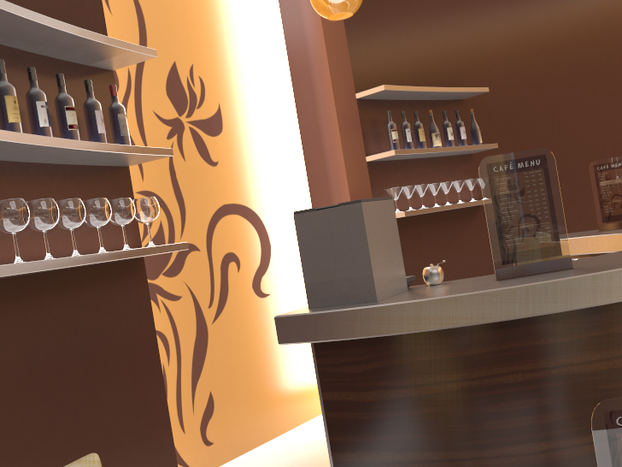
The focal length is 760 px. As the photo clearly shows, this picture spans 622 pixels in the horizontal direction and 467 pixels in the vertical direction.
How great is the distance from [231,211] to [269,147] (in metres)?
0.70

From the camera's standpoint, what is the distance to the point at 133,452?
10.5 ft

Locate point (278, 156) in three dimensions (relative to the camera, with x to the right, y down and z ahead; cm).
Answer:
(-25, -58, 574)

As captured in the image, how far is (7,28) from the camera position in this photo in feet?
8.80

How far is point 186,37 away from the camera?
16.7 ft

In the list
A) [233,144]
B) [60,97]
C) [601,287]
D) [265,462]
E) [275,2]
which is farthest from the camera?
[275,2]

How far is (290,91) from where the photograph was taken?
5.99 metres

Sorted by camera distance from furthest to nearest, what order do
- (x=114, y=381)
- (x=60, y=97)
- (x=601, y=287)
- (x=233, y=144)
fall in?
(x=233, y=144)
(x=114, y=381)
(x=60, y=97)
(x=601, y=287)

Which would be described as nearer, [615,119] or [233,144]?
[233,144]

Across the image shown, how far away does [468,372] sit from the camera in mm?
2354

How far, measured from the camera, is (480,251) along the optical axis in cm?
609

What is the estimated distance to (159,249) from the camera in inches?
125

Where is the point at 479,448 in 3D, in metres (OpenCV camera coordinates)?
(0.52, 0.67, 2.35)

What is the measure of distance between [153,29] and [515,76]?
325 cm

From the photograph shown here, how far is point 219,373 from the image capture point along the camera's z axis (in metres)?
4.90

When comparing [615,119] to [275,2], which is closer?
[275,2]

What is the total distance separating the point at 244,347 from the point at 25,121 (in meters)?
2.62

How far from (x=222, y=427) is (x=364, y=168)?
6.55 feet

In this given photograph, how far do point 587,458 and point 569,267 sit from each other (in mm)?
611

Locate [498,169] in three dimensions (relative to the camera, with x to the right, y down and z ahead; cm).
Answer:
(63, -21, 253)

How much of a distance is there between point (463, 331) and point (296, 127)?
152 inches

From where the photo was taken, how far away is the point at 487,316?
2.29m

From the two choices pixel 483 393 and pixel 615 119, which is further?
pixel 615 119
